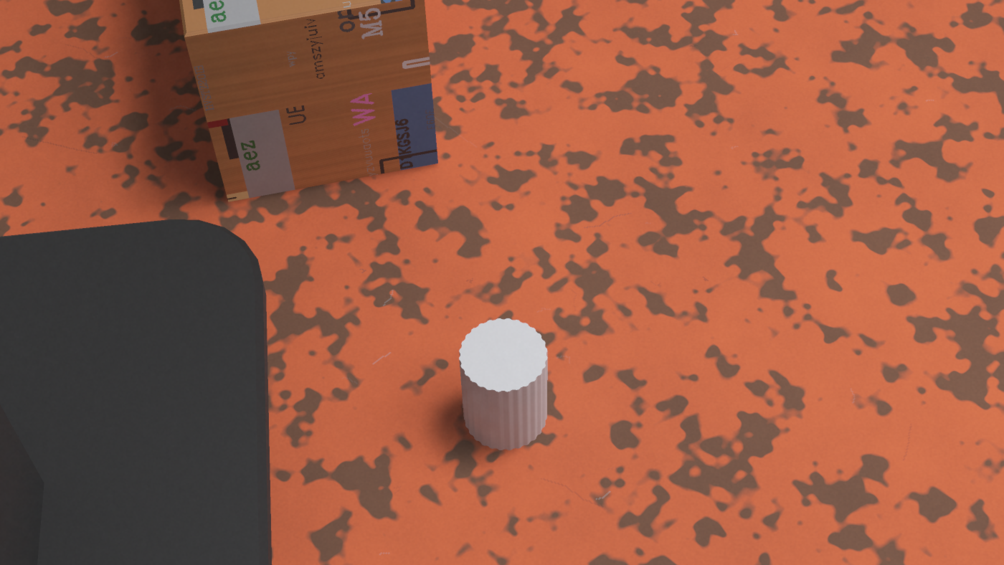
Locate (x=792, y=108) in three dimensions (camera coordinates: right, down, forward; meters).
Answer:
(0.088, -0.053, 0.443)

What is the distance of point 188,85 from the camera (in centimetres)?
45.5

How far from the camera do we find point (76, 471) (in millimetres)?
362

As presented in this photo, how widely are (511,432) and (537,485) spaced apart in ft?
0.048

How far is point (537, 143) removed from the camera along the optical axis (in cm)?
43.7

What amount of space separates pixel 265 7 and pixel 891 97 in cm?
19.3

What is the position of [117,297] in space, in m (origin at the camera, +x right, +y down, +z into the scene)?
(-0.104, 0.004, 0.394)

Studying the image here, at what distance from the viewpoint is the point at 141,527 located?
0.352 metres

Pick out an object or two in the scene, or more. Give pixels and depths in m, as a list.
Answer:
- cap (504, 383): 0.353 m

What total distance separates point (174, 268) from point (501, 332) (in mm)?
98

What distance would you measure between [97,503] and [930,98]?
0.884 feet

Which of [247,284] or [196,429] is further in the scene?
[247,284]

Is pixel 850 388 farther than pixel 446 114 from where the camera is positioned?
No

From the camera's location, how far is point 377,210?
42.3 cm

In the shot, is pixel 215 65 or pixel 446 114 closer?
pixel 215 65

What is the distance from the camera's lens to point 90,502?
1.169 feet

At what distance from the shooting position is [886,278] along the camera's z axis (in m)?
0.404

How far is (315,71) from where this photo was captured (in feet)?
1.285
